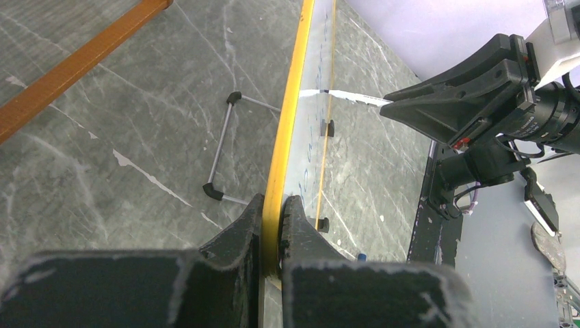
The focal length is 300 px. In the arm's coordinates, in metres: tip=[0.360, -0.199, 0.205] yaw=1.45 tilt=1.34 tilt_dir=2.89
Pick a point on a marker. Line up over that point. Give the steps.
Marker: at (359, 98)
Spot straight below the gripper: (277, 200)
Gap right in the picture ≈ 0.131 m
Gap up in the picture ≈ 0.153 m
Picture right, in the arm's axes = (cos(yaw), sin(yaw)) = (cos(1.45), sin(1.45)) = (0.121, 0.993)
Picture up, in the arm's axes = (-sin(yaw), cos(yaw)) = (-0.993, 0.121)
Move = gap right × picture right + gap up × picture up = 0.131 × (0.121, 0.993) + 0.153 × (-0.993, 0.121) = (-0.136, 0.149) m
Target = tip + move = (0.360, -0.199) + (-0.136, 0.149) = (0.224, -0.050) m
Length of the move = √((-0.136)² + 0.149²) = 0.202 m
Lined up already (within 0.02 m)? 0.202 ≥ 0.02, so no
